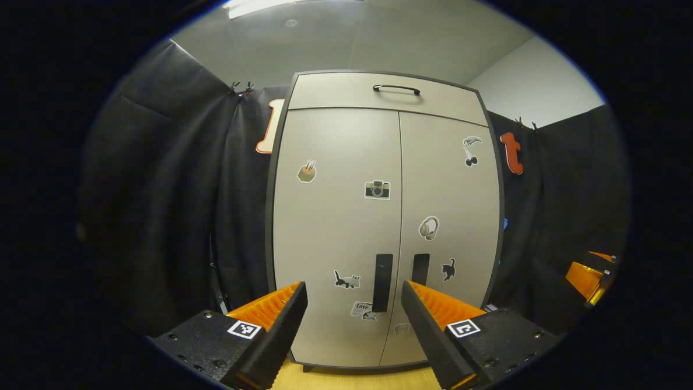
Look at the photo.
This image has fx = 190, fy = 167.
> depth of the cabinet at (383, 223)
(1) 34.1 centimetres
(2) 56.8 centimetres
(1)
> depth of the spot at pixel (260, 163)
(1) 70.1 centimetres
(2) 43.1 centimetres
(1)
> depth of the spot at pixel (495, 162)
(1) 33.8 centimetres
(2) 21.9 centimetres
(1)
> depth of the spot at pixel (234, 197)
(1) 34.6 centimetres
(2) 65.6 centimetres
(2)
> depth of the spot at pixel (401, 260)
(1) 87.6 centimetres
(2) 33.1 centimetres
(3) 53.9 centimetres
(2)
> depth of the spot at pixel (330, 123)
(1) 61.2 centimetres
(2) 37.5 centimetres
(2)
